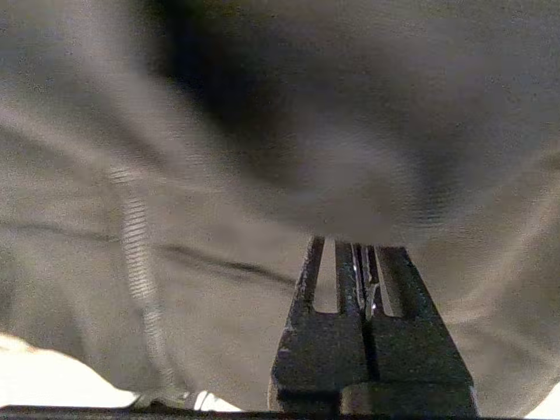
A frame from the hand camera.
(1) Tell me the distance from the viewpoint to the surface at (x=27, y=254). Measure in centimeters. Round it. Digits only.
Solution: 25
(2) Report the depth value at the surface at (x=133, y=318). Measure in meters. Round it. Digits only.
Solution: 0.26
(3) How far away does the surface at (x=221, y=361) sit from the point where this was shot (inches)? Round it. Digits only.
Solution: 10
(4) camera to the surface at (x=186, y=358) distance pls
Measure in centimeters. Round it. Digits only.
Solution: 27
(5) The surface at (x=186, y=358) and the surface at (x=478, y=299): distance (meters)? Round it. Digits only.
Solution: 0.20
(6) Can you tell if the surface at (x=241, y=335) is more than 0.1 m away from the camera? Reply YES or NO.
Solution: YES
